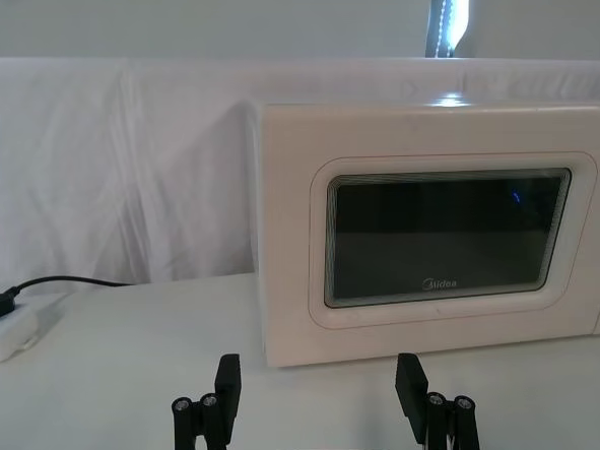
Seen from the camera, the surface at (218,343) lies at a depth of 0.438m.
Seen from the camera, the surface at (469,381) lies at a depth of 0.380m.
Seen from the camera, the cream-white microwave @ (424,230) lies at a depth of 0.363m.
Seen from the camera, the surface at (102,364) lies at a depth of 0.406m.
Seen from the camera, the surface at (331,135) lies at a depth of 0.309m.
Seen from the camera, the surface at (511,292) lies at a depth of 0.407m.
